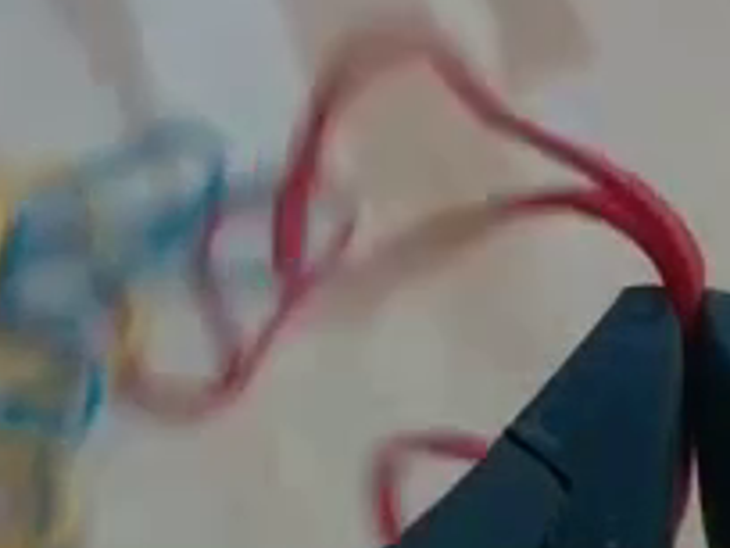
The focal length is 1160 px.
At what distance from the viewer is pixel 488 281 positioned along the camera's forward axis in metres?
0.320

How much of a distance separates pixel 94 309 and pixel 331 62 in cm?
9.9

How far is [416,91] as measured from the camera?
353 millimetres

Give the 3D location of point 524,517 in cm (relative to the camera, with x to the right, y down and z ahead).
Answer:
(0.9, 1.3, 6.6)

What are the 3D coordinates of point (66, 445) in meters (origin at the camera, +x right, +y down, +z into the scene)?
(-0.071, 0.041, 0.313)

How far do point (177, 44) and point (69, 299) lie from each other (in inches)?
3.49

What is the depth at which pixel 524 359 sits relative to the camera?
0.308 metres

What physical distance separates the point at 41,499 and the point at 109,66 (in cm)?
13.2

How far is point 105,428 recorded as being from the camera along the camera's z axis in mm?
314

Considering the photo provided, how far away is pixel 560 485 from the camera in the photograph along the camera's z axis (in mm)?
70

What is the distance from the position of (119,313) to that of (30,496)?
0.050 meters

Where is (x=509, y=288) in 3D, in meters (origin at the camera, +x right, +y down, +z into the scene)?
(0.040, 0.004, 0.318)

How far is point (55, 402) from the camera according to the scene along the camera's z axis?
31.9 centimetres

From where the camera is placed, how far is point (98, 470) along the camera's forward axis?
0.309 metres

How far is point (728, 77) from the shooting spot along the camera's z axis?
34.2 centimetres

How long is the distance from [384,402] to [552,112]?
101 millimetres

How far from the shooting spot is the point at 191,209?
1.123 feet

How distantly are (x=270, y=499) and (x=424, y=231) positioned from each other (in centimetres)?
8.2
